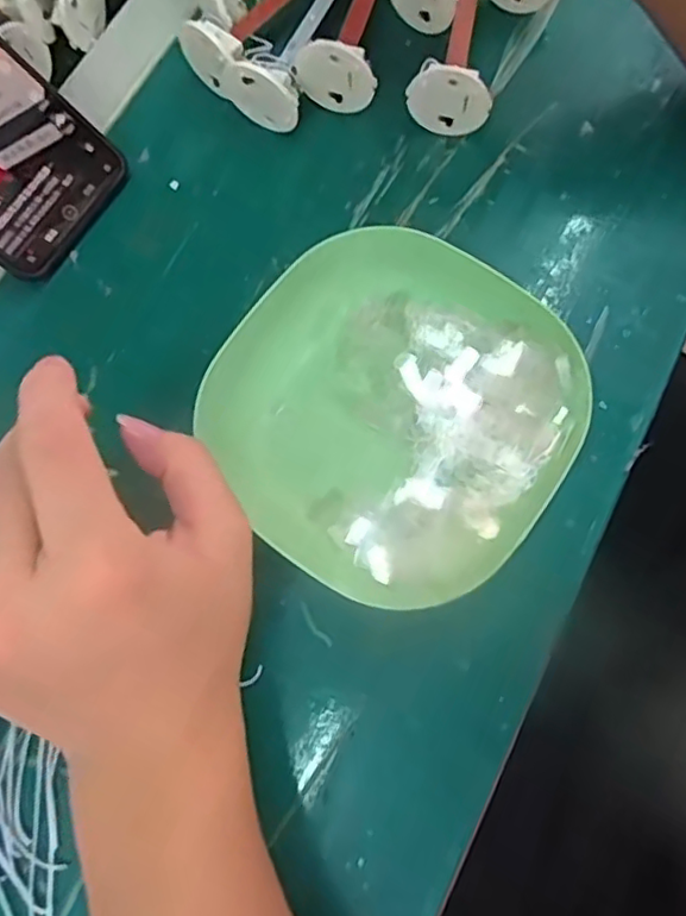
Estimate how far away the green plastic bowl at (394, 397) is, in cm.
29.0
